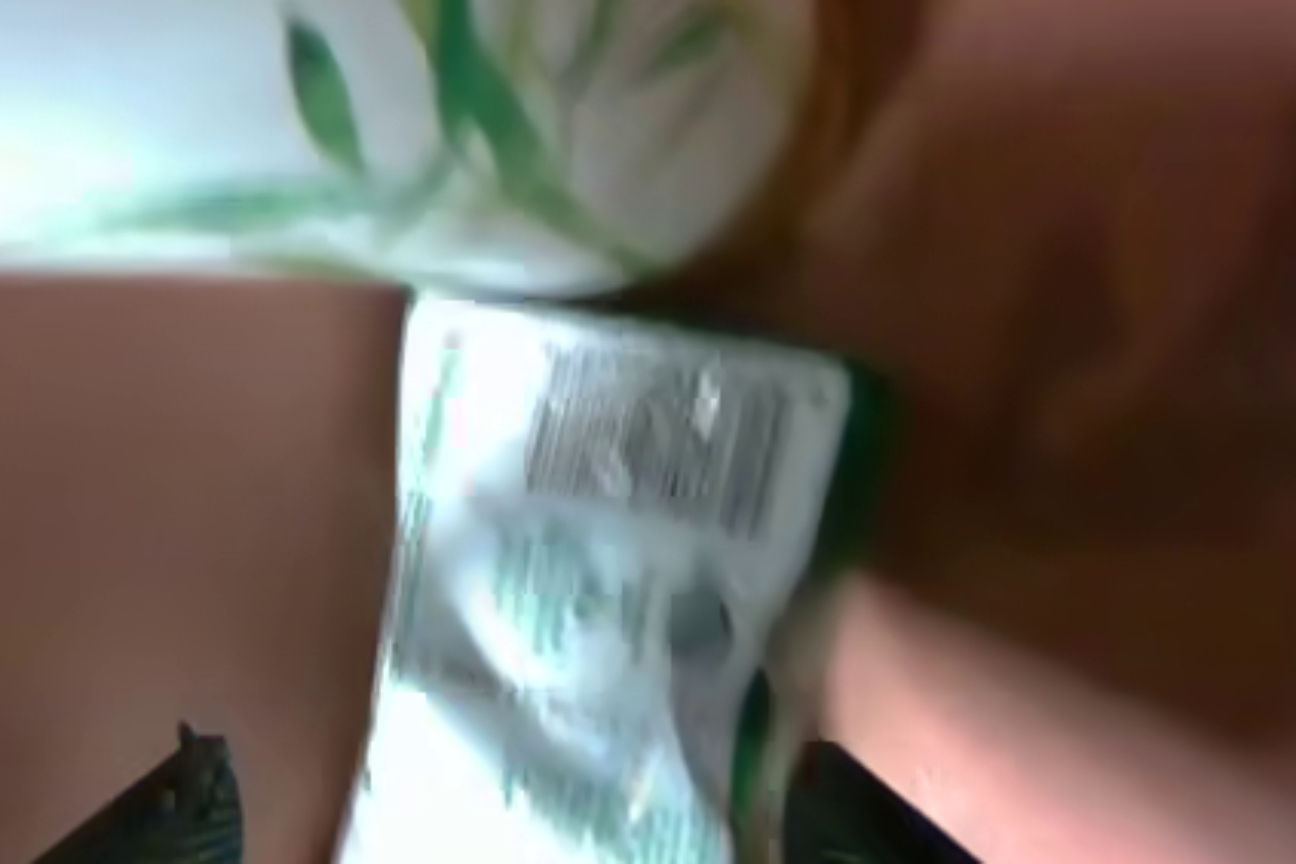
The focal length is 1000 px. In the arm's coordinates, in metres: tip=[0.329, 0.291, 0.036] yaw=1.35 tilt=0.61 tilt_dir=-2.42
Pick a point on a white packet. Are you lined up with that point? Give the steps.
White packet: pixel (586, 614)
Going straight down, the gripper lands at: (600, 752)
Gap right in the picture ≈ -0.002 m
Gap up in the picture ≈ 0.016 m
Picture right, in the arm's axes = (cos(yaw), sin(yaw)) = (cos(1.35), sin(1.35)) = (0.219, 0.976)
Picture up, in the arm's axes = (-sin(yaw), cos(yaw)) = (-0.976, 0.219)
Move = gap right · picture right + gap up · picture up = -0.002 · (0.219, 0.976) + 0.016 · (-0.976, 0.219) = (-0.016, 0.002) m
Target = tip + move = (0.329, 0.291) + (-0.016, 0.002) = (0.313, 0.293) m
Length of the move = √((-0.016)² + 0.002²) = 0.016 m
Lined up (within 0.02 m)? 0.016 < 0.02, so yes
